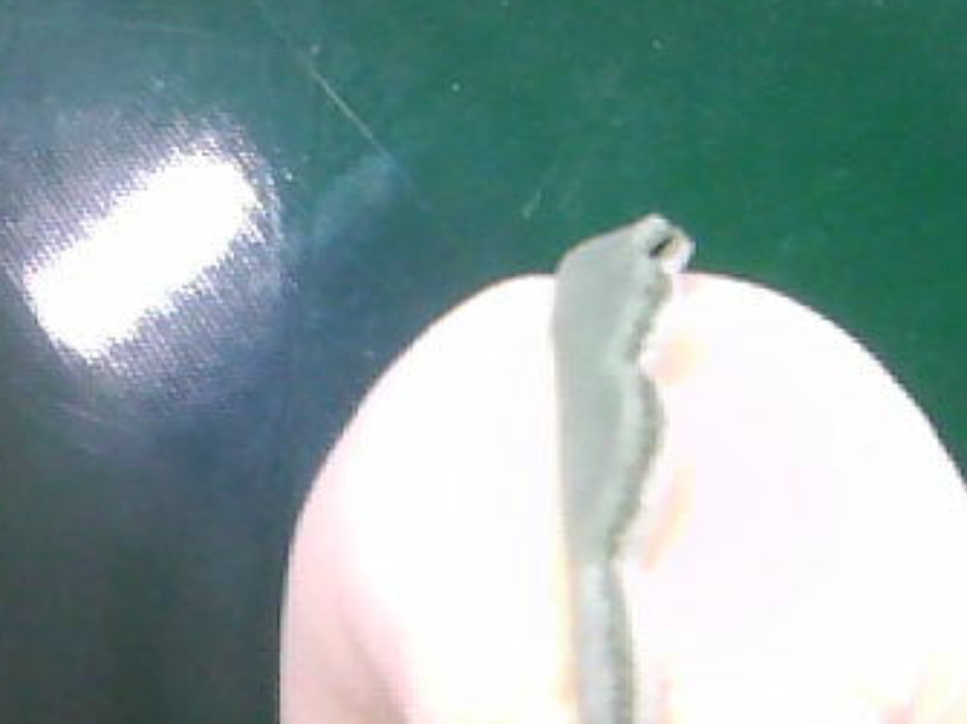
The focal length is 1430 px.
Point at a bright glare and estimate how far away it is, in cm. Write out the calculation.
Pixel: (183, 217)
Edge pixels: (49, 335), (242, 169)
Apparent size = sqrt((242 - 49)^2 + (335 - 169)^2) = 255 px
Physical size ≈ 3.4 cm
Depth = focal length * physical size / apparent size = 1430 * 3.4 / 255 = 19.1 cm
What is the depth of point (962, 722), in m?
0.12
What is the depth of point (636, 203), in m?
0.20
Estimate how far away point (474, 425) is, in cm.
10.5
